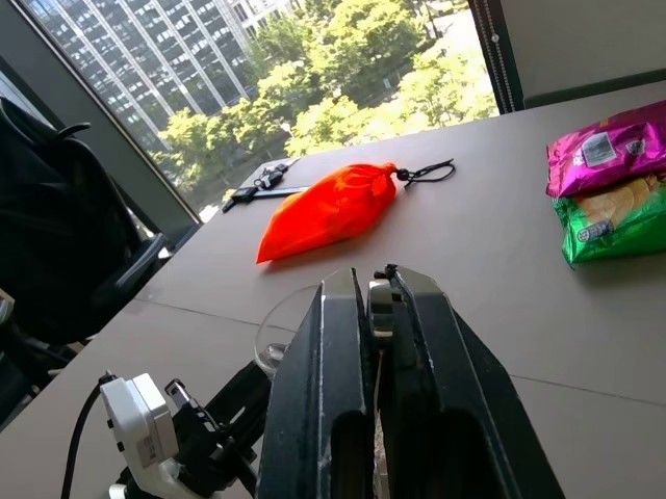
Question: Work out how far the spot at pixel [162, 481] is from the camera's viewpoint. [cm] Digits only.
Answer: 22.1

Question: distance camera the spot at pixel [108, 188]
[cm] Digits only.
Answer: 90.4

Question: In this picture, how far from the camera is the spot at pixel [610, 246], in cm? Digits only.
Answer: 29.1

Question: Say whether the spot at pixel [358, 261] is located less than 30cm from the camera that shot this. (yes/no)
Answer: no

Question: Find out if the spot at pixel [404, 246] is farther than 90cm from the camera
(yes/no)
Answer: no

